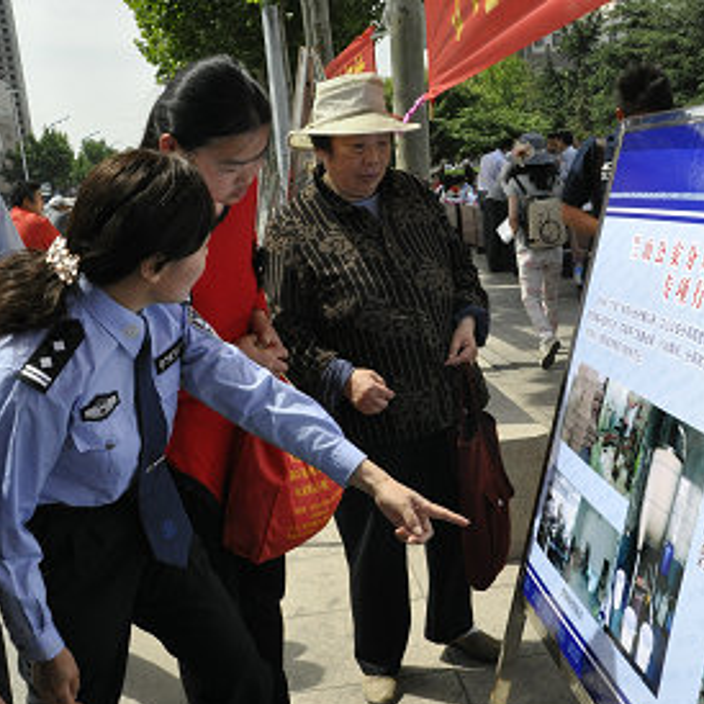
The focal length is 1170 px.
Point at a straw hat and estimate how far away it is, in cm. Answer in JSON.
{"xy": [350, 111], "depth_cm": 293.4}
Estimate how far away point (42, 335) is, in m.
2.098
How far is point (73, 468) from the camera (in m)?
2.179
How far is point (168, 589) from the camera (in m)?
2.345
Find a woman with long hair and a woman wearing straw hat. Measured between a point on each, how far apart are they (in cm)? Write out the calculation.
Woman with long hair: pixel (240, 319), depth ≈ 274.5 cm
Woman wearing straw hat: pixel (381, 353), depth ≈ 295.6 cm
Difference in the image plane ≈ 31.9 cm
Depth difference = 295.6 - 274.5 = 21.1 cm
Total distance = sqrt(difference in the image plane^2 + depth difference^2) = sqrt(31.9^2 + 21.1^2) = 38.2 cm
